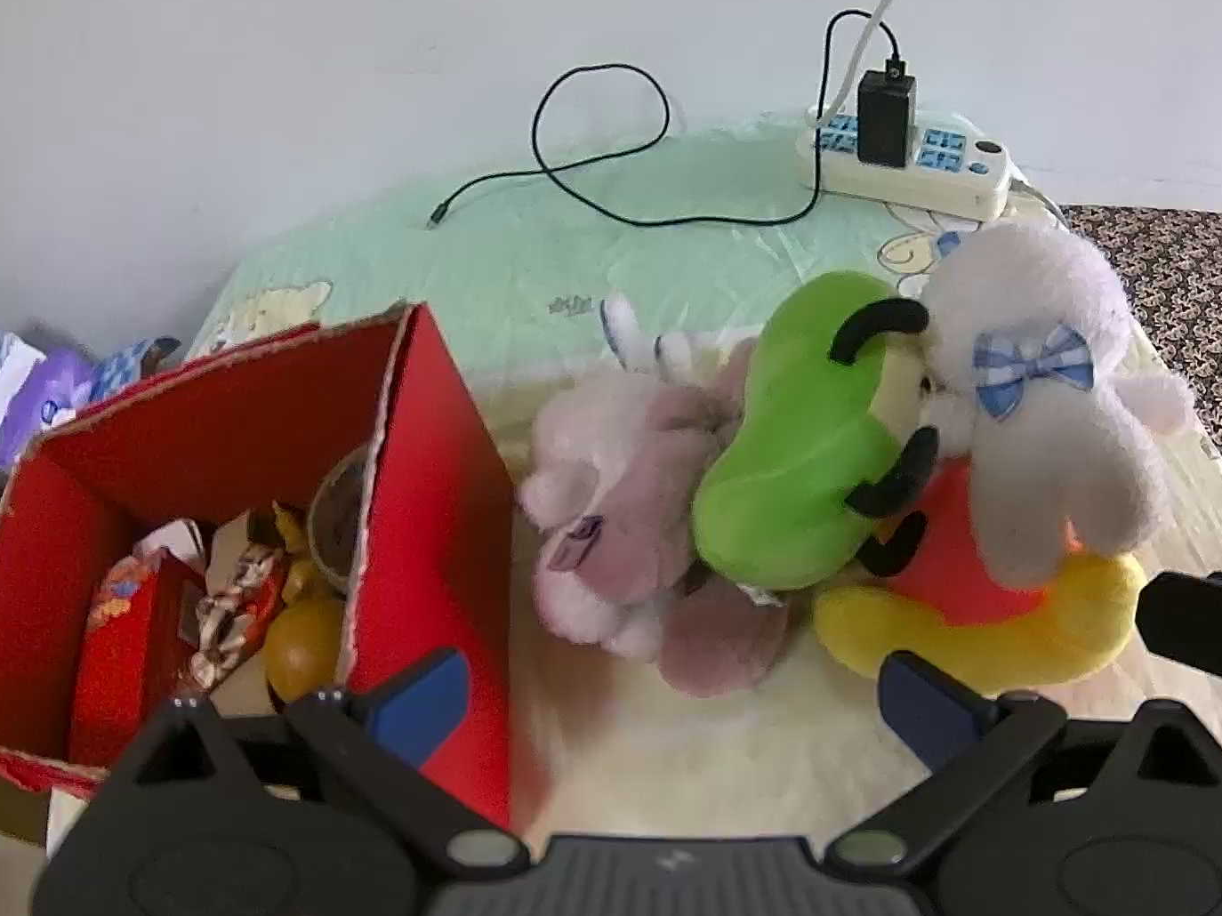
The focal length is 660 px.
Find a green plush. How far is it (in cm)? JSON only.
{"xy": [829, 454], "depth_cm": 20.0}
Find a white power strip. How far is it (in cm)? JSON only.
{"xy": [958, 170], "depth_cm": 41.4}
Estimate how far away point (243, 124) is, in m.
0.451
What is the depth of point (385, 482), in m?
0.193
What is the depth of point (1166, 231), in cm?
59.8
